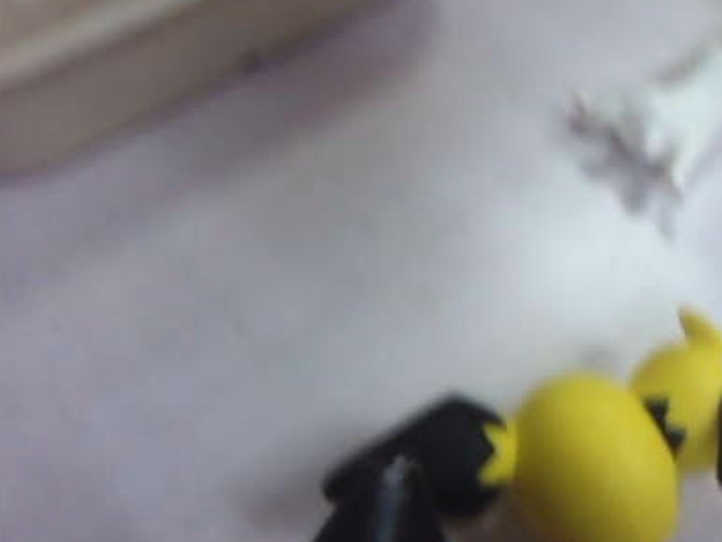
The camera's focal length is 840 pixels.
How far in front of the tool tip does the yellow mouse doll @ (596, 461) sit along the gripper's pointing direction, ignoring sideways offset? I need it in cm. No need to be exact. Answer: 3 centimetres or so.
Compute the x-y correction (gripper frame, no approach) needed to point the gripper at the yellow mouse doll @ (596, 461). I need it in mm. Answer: It's 27 millimetres right and 25 millimetres down in the gripper's frame.
